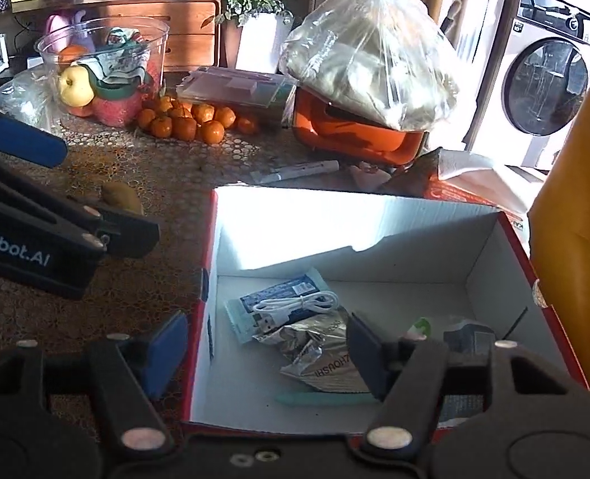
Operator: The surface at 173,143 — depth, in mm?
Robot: 600 millimeters
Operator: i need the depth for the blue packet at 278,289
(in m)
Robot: 0.393 meters
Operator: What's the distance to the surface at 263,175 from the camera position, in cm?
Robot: 55.6 centimeters
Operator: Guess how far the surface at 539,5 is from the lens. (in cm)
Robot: 125.5 centimeters
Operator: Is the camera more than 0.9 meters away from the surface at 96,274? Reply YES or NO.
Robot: NO
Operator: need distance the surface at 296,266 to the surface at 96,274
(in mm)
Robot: 207 millimeters
